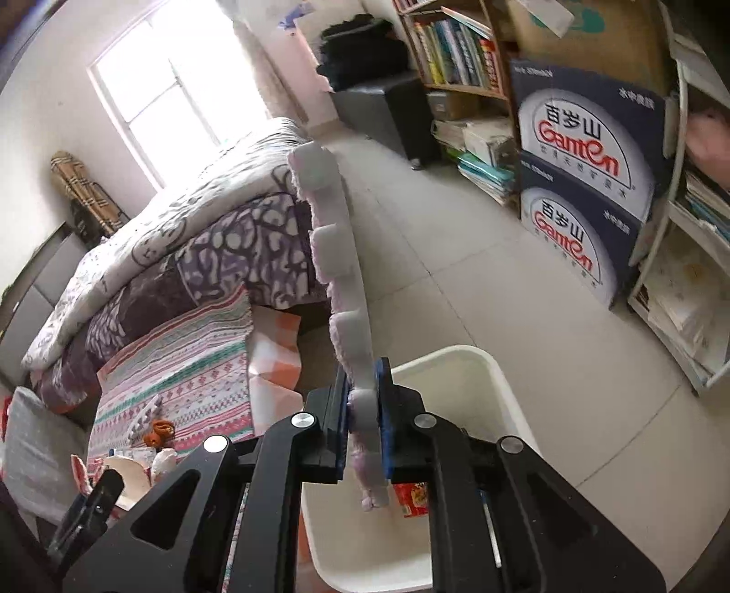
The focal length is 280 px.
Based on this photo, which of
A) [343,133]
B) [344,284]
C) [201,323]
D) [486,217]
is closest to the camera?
[344,284]

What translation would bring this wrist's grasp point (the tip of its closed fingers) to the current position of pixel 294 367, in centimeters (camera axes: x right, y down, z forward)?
(-10.5, 6.5, 26.7)

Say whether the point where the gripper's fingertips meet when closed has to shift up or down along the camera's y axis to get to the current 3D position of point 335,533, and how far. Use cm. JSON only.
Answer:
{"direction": "down", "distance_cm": 21.5}

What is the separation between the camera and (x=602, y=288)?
457mm

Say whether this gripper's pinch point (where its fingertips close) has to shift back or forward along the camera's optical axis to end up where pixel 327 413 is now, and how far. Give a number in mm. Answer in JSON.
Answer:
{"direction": "back", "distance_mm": 47}

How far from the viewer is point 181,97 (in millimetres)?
1573

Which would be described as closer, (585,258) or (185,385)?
(185,385)

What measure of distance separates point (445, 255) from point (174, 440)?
0.748 meters

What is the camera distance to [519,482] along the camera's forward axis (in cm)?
4.6

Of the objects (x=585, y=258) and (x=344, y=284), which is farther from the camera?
(x=585, y=258)

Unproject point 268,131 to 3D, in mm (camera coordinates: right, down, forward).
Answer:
(-416, -719, 1003)

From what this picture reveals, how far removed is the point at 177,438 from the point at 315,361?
0.389m

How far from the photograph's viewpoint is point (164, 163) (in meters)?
1.930

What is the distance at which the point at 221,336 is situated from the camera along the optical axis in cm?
43.0

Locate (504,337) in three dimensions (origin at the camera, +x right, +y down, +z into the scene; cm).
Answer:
(29.3, 8.2, 53.7)

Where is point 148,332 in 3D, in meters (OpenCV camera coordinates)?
(-0.525, 0.082, 0.530)

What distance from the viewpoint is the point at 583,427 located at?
0.359 m

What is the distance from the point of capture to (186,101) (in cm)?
161.5

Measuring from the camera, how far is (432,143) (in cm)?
100.1

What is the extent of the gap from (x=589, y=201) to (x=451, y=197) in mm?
551

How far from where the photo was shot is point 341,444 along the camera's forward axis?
7.0 cm

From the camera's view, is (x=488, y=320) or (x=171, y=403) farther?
(x=488, y=320)

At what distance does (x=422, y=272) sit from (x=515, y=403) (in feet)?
1.773

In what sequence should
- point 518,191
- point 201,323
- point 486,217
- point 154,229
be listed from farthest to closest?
point 486,217, point 518,191, point 154,229, point 201,323

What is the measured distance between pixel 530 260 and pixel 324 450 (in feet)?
2.372

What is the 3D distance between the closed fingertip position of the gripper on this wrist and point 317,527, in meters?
0.208

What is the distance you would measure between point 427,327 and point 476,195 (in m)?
0.550
